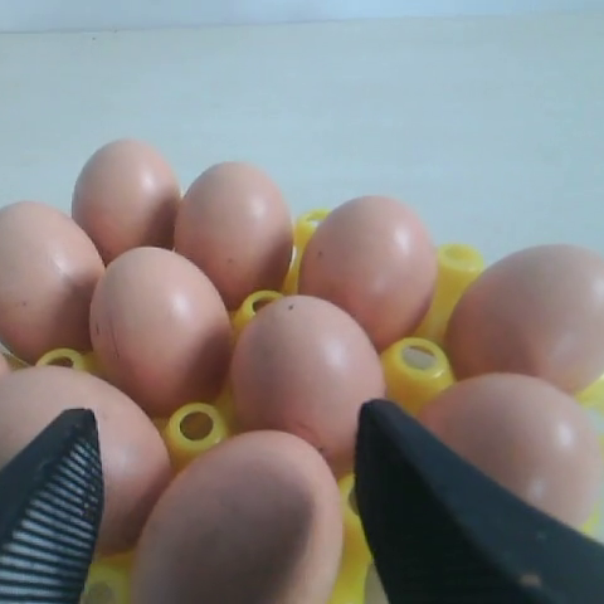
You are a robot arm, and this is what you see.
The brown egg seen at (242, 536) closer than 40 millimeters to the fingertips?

Yes.

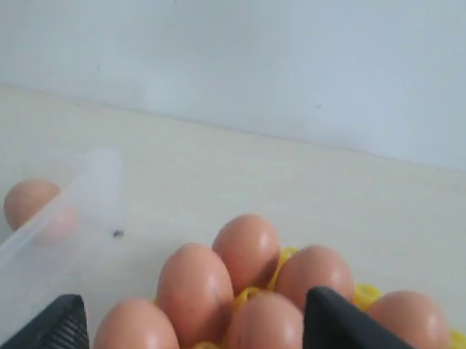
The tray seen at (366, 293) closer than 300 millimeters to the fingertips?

Yes.

